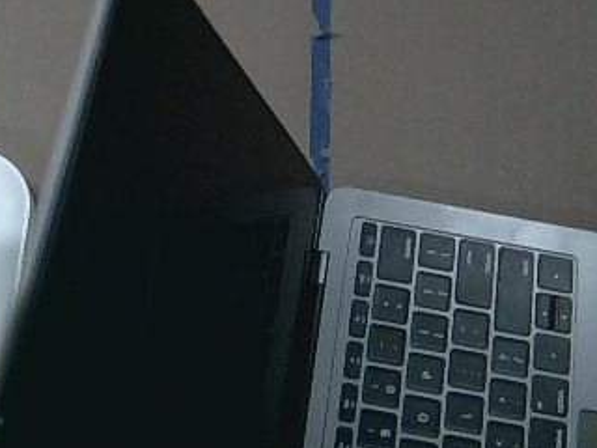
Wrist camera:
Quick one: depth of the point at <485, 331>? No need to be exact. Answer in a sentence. Relative to the camera, the point at <485, 331> sits at a depth of 0.41 m.
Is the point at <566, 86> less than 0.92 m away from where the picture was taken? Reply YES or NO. YES
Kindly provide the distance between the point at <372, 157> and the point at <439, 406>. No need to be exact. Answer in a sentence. In the real scene, the point at <372, 157> and the point at <439, 406> are separated by 0.12 m, point to point.
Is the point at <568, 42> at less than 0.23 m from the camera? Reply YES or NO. NO
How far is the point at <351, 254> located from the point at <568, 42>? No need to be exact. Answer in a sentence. The Euclidean distance from the point at <351, 254> to the point at <568, 42> measures 0.17 m.
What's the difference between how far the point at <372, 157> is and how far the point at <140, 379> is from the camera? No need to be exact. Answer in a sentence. The camera's distance to the point at <372, 157> is greater than its distance to the point at <140, 379> by 0.21 m.
